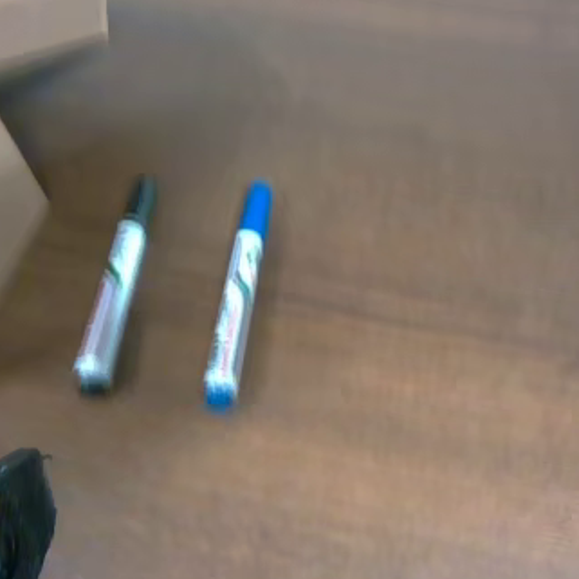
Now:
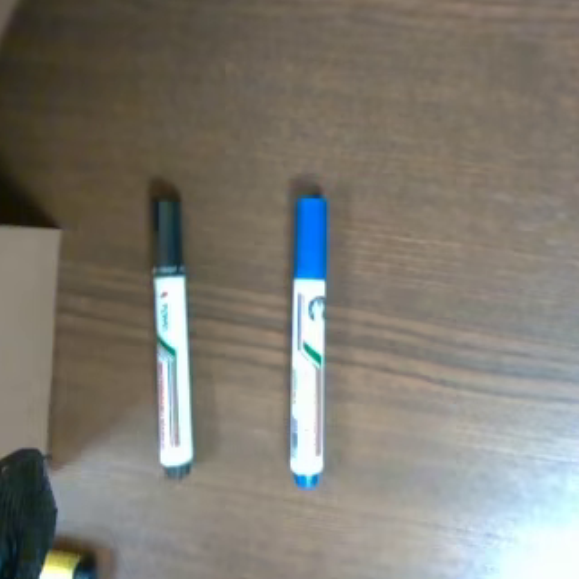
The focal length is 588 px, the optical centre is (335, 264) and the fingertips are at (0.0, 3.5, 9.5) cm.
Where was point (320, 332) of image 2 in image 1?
[252, 274]
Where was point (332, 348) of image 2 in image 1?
[259, 297]
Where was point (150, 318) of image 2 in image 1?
[105, 252]
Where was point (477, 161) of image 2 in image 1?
[383, 187]
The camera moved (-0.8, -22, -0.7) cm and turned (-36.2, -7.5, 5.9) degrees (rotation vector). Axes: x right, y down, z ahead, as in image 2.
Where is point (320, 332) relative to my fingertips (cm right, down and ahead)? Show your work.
Same point in image 1: (252, 274)
Lens distortion: small
Corrected for the turn = (252, 274) rotated by (36.2, 7.5, -5.9) degrees = (302, -141)
Parallax in y = -141 - 332 = -473 px
Pixels from centre = -141 - 264 = -405 px
Depth = (focal length * move down - pixels from centre * move ahead) / parallax = (588 * (-22) - (-405) * (-0.7)) / (-473) = (-12936 - 283.5) / (-473) = -13219.5 / (-473) = 27.9 cm
Right of the camera = (x - centre x) * depth / focal length = (320 - 335) * 27.9 / 588 = -0.7 cm
Down from the camera = (y - centre y) * depth / focal length = (332 - 264) * 27.9 / 588 = 3.2 cm
From the fingertips = (right, down, depth) - fingertips = (-0.7, 3.2, 27.9) - (0.0, 3.5, 9.5) = (-0.7, -0.3, 18.4) cm
Is that point where the fingertips would close? no
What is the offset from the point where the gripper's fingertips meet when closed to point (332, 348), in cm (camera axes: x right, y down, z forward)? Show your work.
Same point in image 1: (259, 297)
Lens distortion: small
Corrected for the turn = (259, 297) rotated by (36.2, 7.5, -5.9) degrees = (315, -110)
Parallax in y = -110 - 348 = -458 px
Pixels from centre = -110 - 264 = -374 px
Depth = (focal length * move down - pixels from centre * move ahead) / parallax = (588 * (-22) - (-374) * (-0.7)) / (-458) = (-12936 - 261.8) / (-458) = -13197.8 / (-458) = 28.8 cm
Right of the camera = (x - centre x) * depth / focal length = (332 - 335) * 28.8 / 588 = -0.1 cm
Down from the camera = (y - centre y) * depth / focal length = (348 - 264) * 28.8 / 588 = 4.1 cm
From the fingertips = (right, down, depth) - fingertips = (-0.1, 4.1, 28.8) - (0.0, 3.5, 9.5) = (-0.1, 0.6, 19.3) cm
Is that point where the fingertips would close? no
